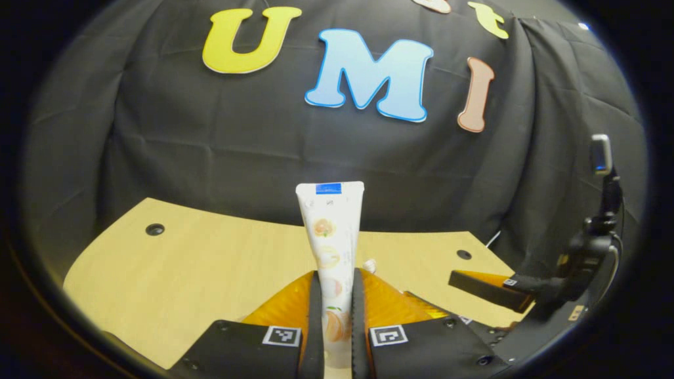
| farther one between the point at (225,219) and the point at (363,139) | The point at (363,139) |
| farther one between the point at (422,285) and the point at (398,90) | The point at (398,90) |
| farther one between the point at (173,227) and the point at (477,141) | The point at (477,141) |
